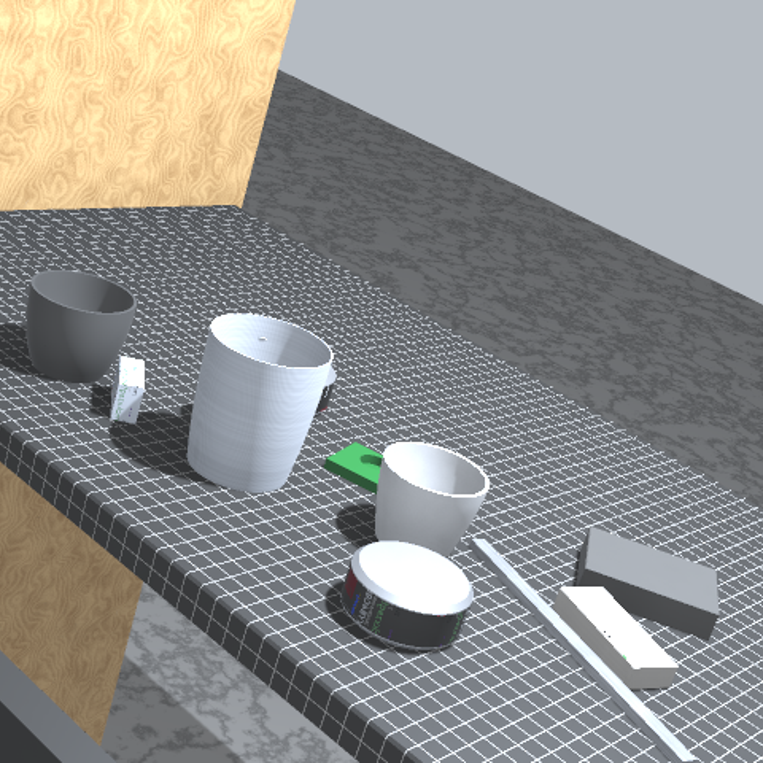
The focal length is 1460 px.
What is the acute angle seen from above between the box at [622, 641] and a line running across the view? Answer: 64°
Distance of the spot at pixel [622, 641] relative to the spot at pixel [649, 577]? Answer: 10 cm
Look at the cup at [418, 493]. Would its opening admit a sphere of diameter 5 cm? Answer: Yes
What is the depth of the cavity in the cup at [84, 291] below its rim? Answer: 6 cm
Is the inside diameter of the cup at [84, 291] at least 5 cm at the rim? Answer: Yes
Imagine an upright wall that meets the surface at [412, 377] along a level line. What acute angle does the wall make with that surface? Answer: 90°
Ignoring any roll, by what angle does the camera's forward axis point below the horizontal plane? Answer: 21°
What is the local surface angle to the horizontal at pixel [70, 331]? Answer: 86°
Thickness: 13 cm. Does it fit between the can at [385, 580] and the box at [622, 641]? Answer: No
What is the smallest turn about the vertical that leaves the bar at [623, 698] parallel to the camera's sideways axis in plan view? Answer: 61°
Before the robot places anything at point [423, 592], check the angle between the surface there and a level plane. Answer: 0°
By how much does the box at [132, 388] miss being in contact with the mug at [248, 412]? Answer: 4 cm
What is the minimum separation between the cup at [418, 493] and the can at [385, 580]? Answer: 3 cm
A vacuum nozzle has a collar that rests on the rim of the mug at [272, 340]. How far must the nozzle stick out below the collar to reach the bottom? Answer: 10 cm
